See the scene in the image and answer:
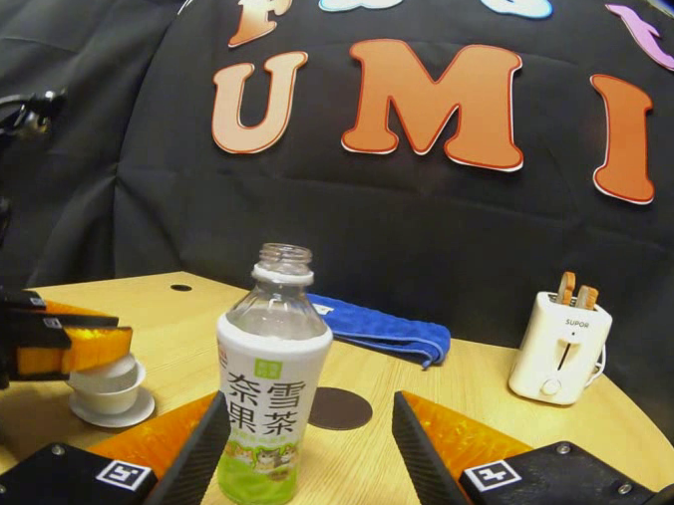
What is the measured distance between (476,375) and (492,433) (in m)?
0.413

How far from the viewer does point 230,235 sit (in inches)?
28.63

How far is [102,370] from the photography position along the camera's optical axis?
0.191 m

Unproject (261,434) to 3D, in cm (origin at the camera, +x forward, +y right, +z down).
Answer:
(14.3, -3.9, 11.2)

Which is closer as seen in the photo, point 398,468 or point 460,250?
point 398,468

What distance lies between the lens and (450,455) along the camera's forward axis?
0.275 feet

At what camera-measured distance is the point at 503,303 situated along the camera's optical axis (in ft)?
1.779

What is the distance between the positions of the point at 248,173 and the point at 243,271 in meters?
0.261

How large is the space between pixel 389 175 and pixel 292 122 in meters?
0.257

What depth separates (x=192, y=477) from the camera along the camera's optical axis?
0.075 metres

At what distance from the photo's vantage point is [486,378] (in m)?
0.432

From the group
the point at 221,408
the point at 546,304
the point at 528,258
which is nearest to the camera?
the point at 221,408

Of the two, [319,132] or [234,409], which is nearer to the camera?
[234,409]

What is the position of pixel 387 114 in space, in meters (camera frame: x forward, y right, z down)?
(0.562, 0.102, -0.304)

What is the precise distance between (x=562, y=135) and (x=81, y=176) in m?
1.220

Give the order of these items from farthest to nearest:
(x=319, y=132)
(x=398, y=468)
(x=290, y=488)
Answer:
1. (x=319, y=132)
2. (x=398, y=468)
3. (x=290, y=488)

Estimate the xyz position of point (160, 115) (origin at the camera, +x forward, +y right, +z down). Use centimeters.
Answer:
(76.8, -51.9, -47.7)

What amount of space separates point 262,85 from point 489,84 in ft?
1.676

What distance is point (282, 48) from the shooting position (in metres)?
0.640

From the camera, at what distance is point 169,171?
761 millimetres

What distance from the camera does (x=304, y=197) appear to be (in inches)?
25.69

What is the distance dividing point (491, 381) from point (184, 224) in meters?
0.800

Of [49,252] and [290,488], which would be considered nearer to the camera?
[290,488]
